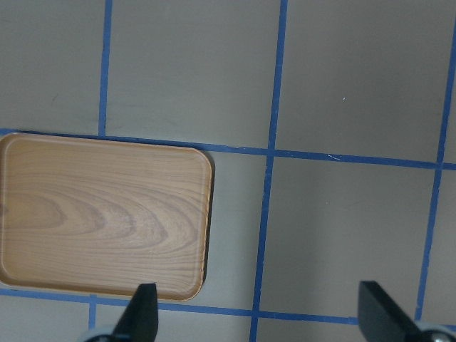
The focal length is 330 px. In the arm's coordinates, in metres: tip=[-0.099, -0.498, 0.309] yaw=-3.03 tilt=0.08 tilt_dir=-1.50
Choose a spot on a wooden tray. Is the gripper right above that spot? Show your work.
Wooden tray: at (102, 216)
Going straight down, the gripper lands at: (239, 205)
Gap right in the picture ≈ -0.201 m
Gap up in the picture ≈ -0.013 m
Picture right, in the arm's axes = (cos(yaw), sin(yaw)) = (cos(-3.03), sin(-3.03)) = (-0.994, -0.111)
Picture up, in the arm's axes = (-sin(yaw), cos(yaw)) = (0.111, -0.994)
Move = gap right * picture right + gap up * picture up = -0.201 * (-0.994, -0.111) + (-0.013) * (0.111, -0.994) = (0.198, 0.035) m
Target = tip + move = (-0.099, -0.498) + (0.198, 0.035) = (0.099, -0.463) m
Distance to move = sqrt(0.198^2 + 0.035^2) = 0.201 m
Lined up (within 0.02 m)? 0.201 >= 0.02, so no
